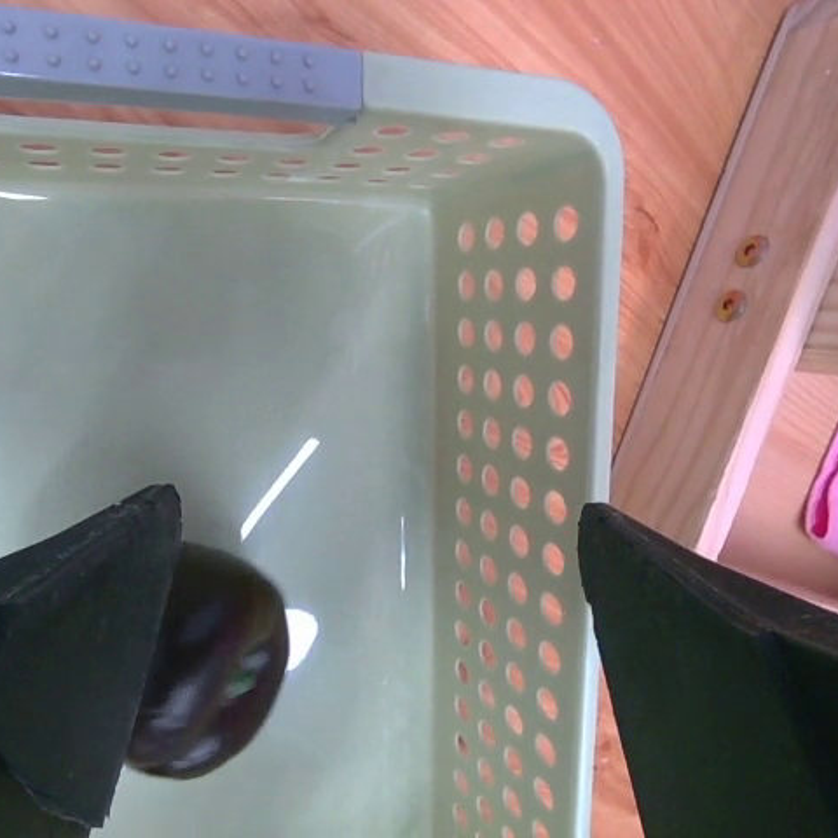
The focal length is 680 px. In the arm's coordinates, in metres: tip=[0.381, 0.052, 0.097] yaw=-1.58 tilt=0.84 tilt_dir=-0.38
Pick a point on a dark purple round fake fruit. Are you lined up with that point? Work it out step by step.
Dark purple round fake fruit: at (219, 664)
Where the gripper would land if it went straight down: (285, 454)
Offset right in the image ≈ -0.030 m
Offset up in the image ≈ -0.044 m
Image right, in the arm's axes = (cos(yaw), sin(yaw)) = (cos(-1.58), sin(-1.58)) = (-0.009, -1.000)
Image up, in the arm's axes = (-sin(yaw), cos(yaw)) = (1.000, -0.009)
Move = offset right · image right + offset up · image up = -0.030 · (-0.009, -1.000) + (-0.044) · (1.000, -0.009) = (-0.044, 0.030) m
Target = tip + move = (0.381, 0.052) + (-0.044, 0.030) = (0.337, 0.082) m
Distance to move = √((-0.044)² + 0.030²) = 0.053 m
Lined up (within 0.02 m)? 0.053 ≥ 0.02, so no
